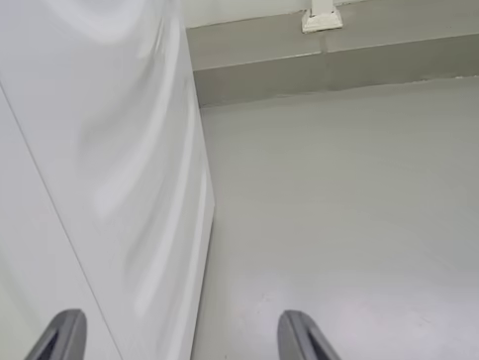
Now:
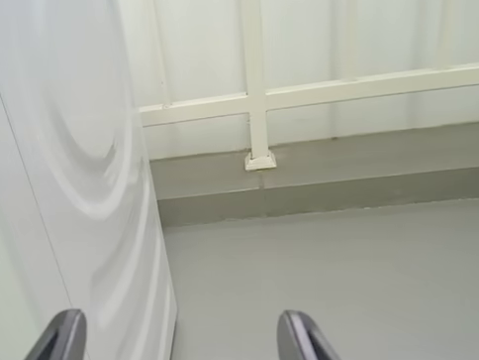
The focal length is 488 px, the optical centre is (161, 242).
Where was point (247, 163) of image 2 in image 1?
[306, 22]
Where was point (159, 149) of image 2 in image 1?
[197, 12]
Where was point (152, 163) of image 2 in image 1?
[188, 27]
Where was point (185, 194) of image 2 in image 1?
[228, 63]
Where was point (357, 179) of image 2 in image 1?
[447, 39]
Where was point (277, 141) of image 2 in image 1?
out of view
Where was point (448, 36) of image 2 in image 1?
out of view
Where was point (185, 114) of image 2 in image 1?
out of view
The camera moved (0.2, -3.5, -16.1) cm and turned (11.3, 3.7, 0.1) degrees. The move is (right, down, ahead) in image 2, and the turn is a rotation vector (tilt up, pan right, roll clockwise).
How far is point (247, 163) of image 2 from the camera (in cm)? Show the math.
Match in image 1: (306, 22)
Lens distortion: small
With the camera's turn undone = (306, 22) rotated by (-11.3, -3.7, -0.1) degrees = (264, 132)
Disparity in y = 132 - 163 = -31 px
Pixels from centre = 132 - 242 = -110 px
Depth = (focal length * move down - pixels from centre * move ahead) / disparity = (488 * (-3.5) - (-110) * (-16.1)) / (-31) = (-1708 - 1771) / (-31) = -3479 / (-31) = 112.2 cm
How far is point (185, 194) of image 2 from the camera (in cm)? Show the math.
Match in image 1: (228, 63)
Lens distortion: small
With the camera's turn undone = (228, 63) rotated by (-11.3, -3.7, -0.1) degrees = (193, 167)
Disparity in y = 167 - 194 = -27 px
Pixels from centre = 167 - 242 = -75 px
Depth = (focal length * move down - pixels from centre * move ahead) / disparity = (488 * (-3.5) - (-75) * (-16.1)) / (-27) = (-1708 - 1207.5) / (-27) = -2915.5 / (-27) = 108.0 cm
